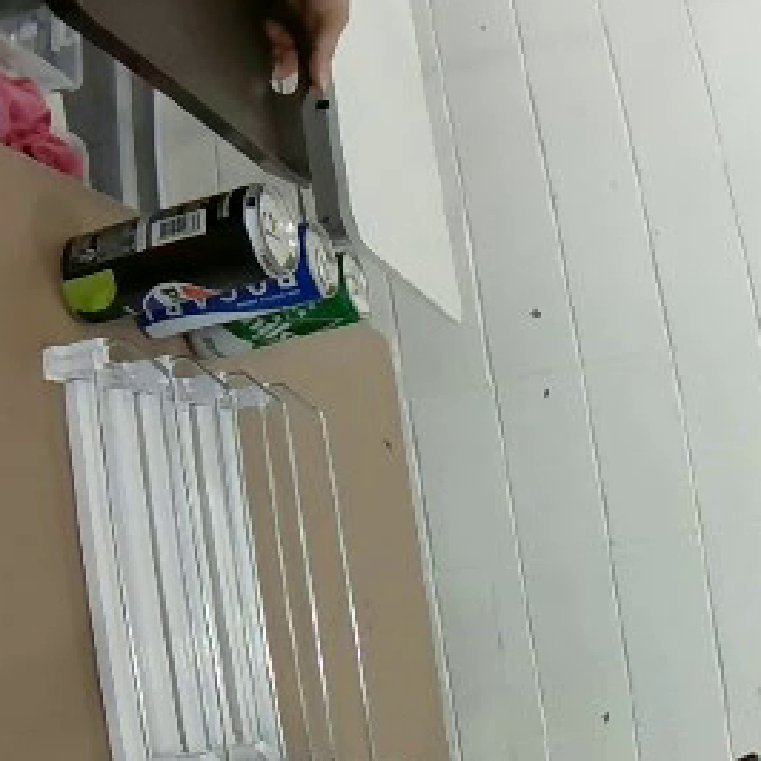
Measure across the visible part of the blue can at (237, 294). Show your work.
Actual span ≈ 13.4 cm
Endpoints: (146, 333), (333, 253)
Span in pixels = √((333 − 146)² + (333 − 253)²) = 203 px
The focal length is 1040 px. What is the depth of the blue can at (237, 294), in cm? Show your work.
Distance = focal length × actual span ÷ span in pixels = 1040 × 13.4 ÷ 203 = 68.7 cm
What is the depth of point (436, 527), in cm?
219.6
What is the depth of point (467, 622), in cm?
217.6
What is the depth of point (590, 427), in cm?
212.9
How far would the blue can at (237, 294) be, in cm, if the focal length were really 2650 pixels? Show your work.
Distance = focal length × actual span ÷ span in pixels = 2650 × 13.4 ÷ 203 = 174.9 cm
